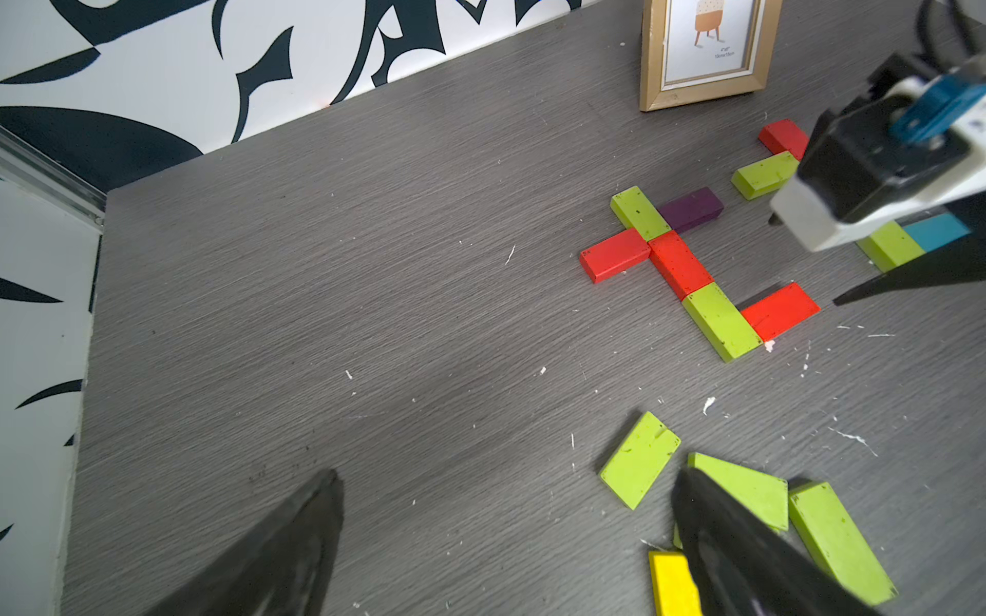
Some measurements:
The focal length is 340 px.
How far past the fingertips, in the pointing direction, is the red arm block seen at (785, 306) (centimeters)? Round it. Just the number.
19
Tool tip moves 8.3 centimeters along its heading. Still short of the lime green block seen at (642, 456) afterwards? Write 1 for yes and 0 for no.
1
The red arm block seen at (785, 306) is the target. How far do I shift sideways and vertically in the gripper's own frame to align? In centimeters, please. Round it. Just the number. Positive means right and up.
(+24, -5)
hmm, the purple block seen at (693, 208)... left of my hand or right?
right
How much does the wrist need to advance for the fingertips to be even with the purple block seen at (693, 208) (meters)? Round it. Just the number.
0.27
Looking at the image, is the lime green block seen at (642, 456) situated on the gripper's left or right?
right
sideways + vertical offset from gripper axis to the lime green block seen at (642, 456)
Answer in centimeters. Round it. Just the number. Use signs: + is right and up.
(+10, -12)
